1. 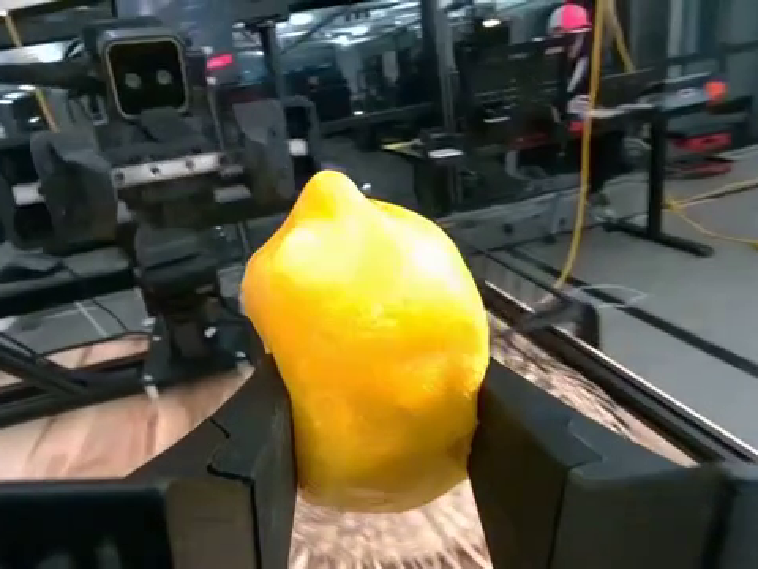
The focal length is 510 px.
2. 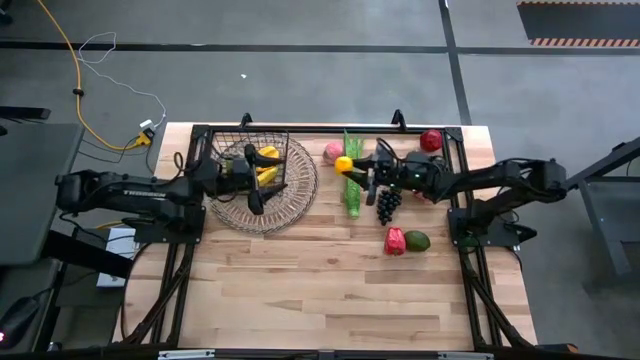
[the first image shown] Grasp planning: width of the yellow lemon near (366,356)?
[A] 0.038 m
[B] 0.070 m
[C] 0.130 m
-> A
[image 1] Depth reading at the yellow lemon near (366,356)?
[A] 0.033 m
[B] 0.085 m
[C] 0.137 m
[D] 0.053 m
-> B
